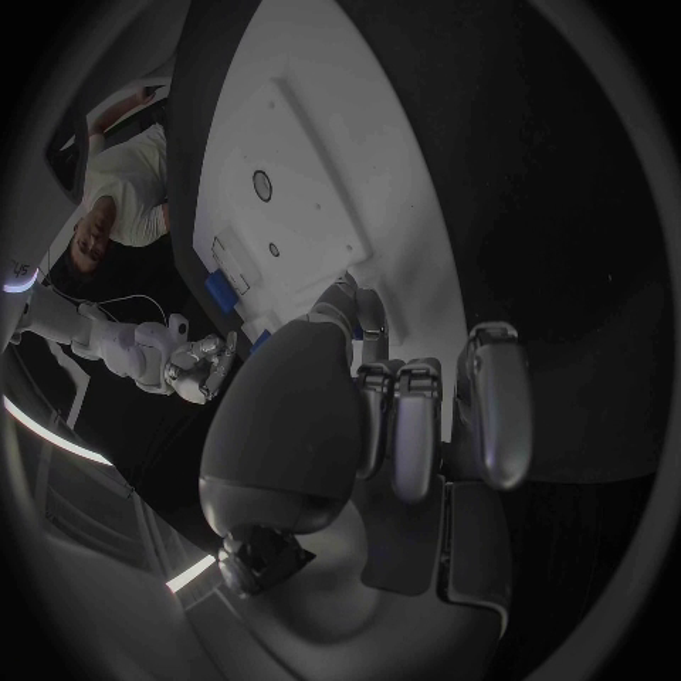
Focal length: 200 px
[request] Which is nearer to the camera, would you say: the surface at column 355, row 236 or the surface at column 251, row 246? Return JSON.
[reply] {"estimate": "surface at column 355, row 236"}
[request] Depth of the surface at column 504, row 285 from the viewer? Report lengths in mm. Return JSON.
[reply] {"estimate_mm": 93}
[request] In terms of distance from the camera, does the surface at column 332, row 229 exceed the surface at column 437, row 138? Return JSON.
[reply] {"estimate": true}
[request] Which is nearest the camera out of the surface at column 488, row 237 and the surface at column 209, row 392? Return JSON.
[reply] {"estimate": "surface at column 488, row 237"}
